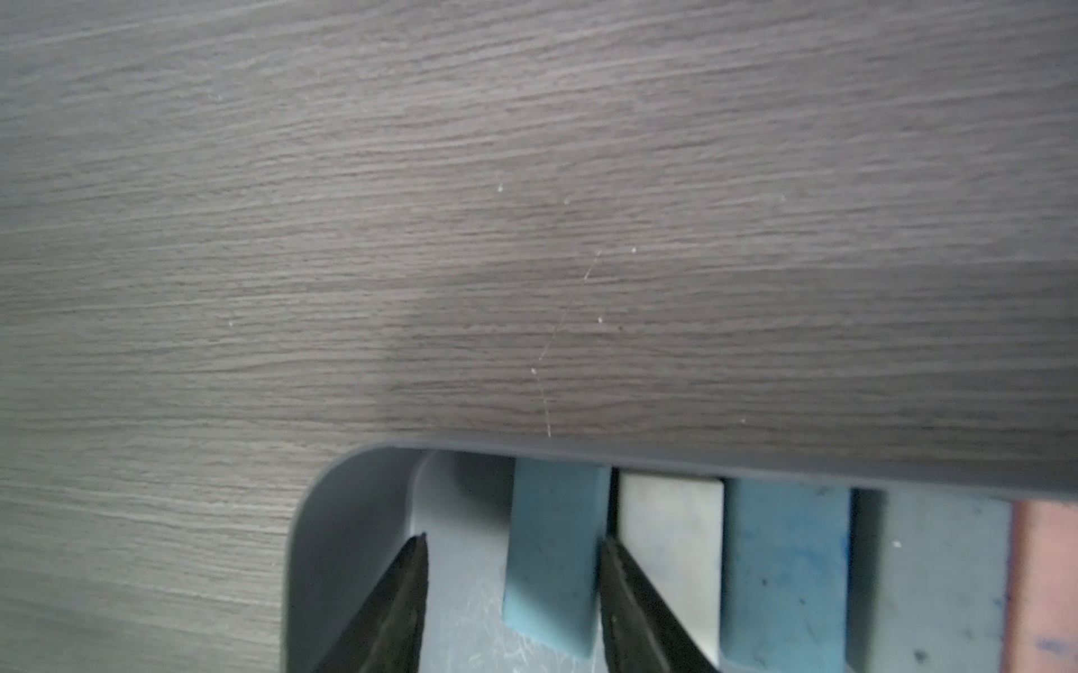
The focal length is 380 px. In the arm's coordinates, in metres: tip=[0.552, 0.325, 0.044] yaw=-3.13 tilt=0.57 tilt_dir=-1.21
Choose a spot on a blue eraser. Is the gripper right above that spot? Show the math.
Blue eraser: at (551, 553)
Going straight down, the gripper lands at: (526, 553)
Offset right in the image: about 0.007 m
Offset up in the image: about 0.000 m
Image right, in the arm's axes = (cos(yaw), sin(yaw)) = (cos(-3.13), sin(-3.13)) = (-1.000, -0.012)
Image up, in the arm's axes = (-sin(yaw), cos(yaw)) = (0.012, -1.000)
Move = offset right * image right + offset up * image up = 0.007 * (-1.000, -0.012) + 0.000 * (0.012, -1.000) = (-0.007, 0.000) m
Goal = tip + move = (0.552, 0.325) + (-0.007, 0.000) = (0.545, 0.325) m
Length of the move = sqrt((-0.007)^2 + 0.000^2) = 0.007 m
Lined up (within 0.02 m)? 0.007 < 0.02, so yes
